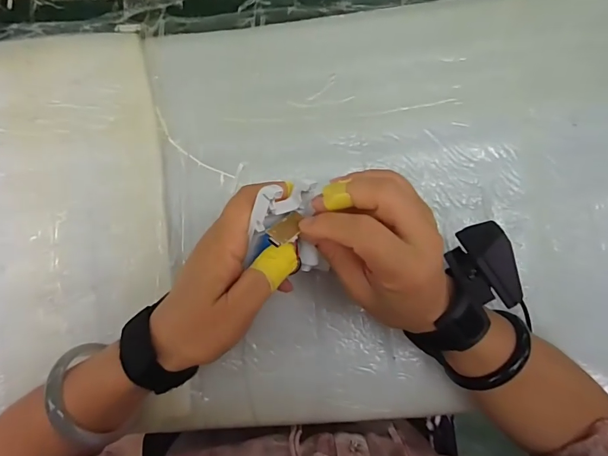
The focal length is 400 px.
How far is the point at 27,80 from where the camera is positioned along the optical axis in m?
0.35

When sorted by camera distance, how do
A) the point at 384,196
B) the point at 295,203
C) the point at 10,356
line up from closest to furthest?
the point at 384,196, the point at 295,203, the point at 10,356

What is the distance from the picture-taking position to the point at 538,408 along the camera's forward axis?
1.039 feet

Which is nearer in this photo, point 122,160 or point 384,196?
point 384,196

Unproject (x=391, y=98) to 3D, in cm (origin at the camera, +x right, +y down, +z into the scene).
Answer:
(8.0, -11.8, 36.9)

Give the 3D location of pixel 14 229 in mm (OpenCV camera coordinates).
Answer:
(-257, 1, 343)

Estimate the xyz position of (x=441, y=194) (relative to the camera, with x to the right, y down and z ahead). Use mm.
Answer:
(124, -30, 370)

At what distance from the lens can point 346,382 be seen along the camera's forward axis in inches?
14.08

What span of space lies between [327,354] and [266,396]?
0.217 feet

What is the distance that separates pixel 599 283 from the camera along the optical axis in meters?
0.36

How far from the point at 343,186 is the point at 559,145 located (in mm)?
249

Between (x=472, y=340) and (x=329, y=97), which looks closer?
(x=472, y=340)

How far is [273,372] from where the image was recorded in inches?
13.81

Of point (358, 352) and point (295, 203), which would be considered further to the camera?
point (358, 352)

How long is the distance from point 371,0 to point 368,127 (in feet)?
0.41

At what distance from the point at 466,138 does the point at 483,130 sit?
0.053 feet

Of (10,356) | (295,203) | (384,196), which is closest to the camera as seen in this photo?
(384,196)

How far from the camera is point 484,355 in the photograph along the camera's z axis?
0.30 m

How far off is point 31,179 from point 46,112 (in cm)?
6.2

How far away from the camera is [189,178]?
0.36 metres

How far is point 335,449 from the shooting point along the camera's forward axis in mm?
328

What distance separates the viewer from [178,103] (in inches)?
14.25

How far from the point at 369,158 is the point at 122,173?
22.4cm
